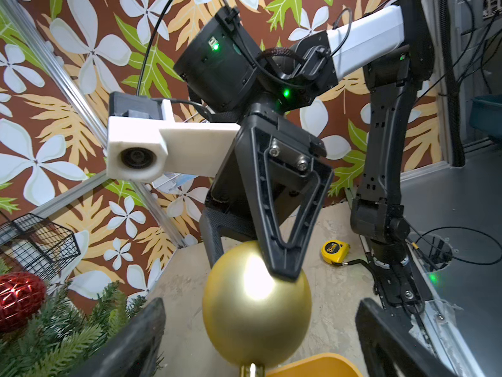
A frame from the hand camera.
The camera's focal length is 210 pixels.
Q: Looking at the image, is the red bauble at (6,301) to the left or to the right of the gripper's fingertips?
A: Left
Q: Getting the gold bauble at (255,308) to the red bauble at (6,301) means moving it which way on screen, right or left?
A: Left
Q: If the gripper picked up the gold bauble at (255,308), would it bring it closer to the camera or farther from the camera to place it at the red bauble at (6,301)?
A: Farther
